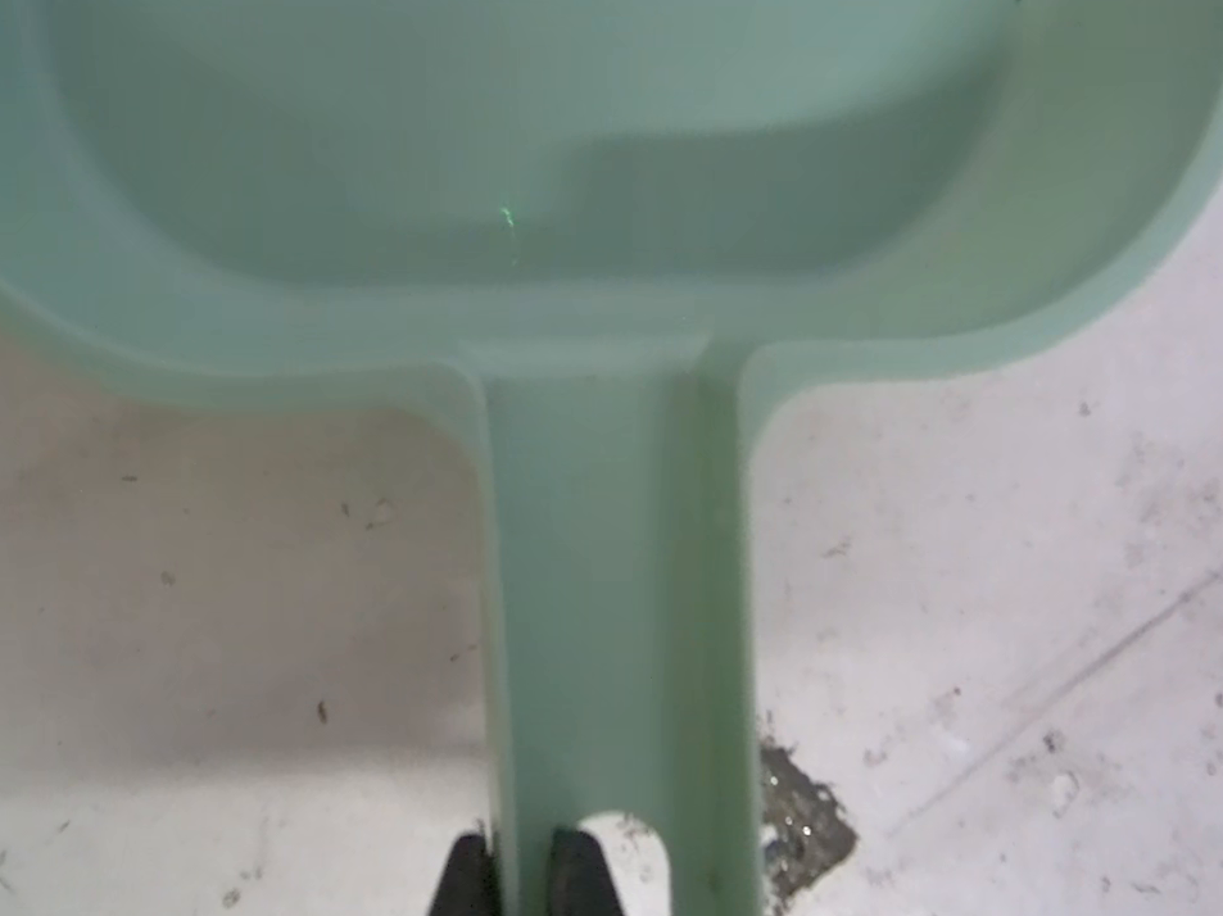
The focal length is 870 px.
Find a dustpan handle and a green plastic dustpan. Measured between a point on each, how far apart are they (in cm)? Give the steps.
Dustpan handle: at (623, 698), depth: about 8.8 cm
Green plastic dustpan: at (580, 40), depth: about 11.2 cm
Offset across the image: about 7.2 cm
Depth offset = 11.2 - 8.8 = 2.4 cm
Distance = sqrt(offset across the image^2 + depth offset^2) = sqrt(7.2^2 + 2.4^2) = 7.6 cm
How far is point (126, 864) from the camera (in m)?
0.116
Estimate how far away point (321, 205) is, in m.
0.111
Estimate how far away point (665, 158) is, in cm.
11.3
